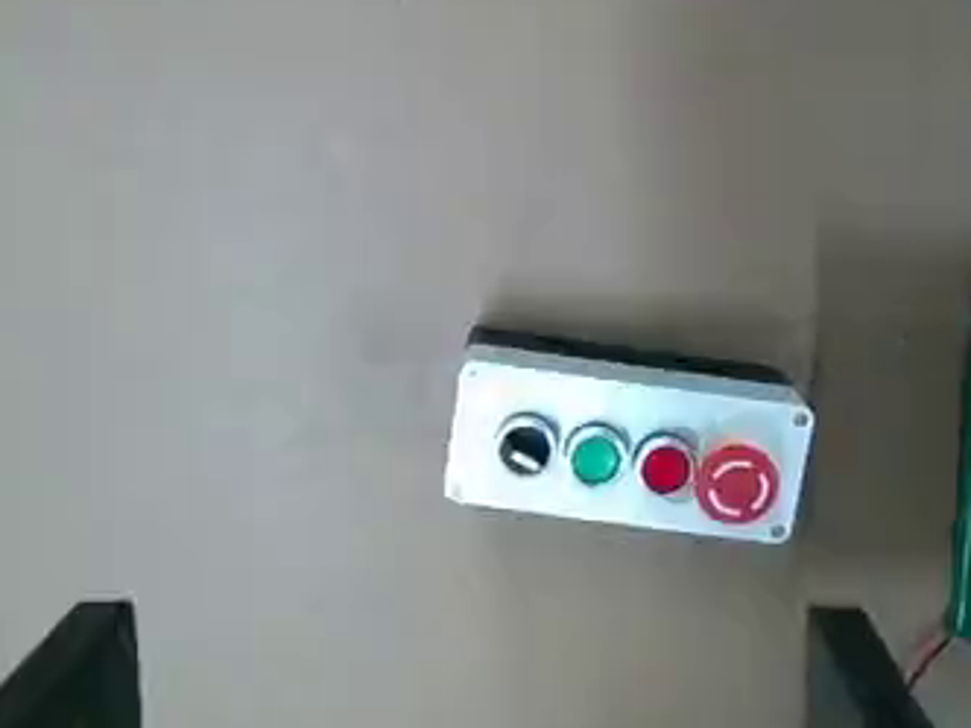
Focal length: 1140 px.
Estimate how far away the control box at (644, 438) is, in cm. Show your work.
True span ~ 16.9 cm
Edge pixels: (453, 412), (804, 461)
Span in the image = sqrt((804 - 453)**2 + (461 - 412)**2) = 354 px
Depth = focal length * true span / span in the image = 1140 * 16.9 / 354 = 54.4 cm
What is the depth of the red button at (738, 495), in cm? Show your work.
True span ~ 3.7 cm
Edge pixels: (738, 445), (738, 524)
Span in the image = 524 - 445 = 79 px
Depth = focal length * true span / span in the image = 1140 * 3.7 / 79 = 53.4 cm
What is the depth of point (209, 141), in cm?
57.8
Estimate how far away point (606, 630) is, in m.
0.631
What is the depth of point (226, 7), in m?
0.566
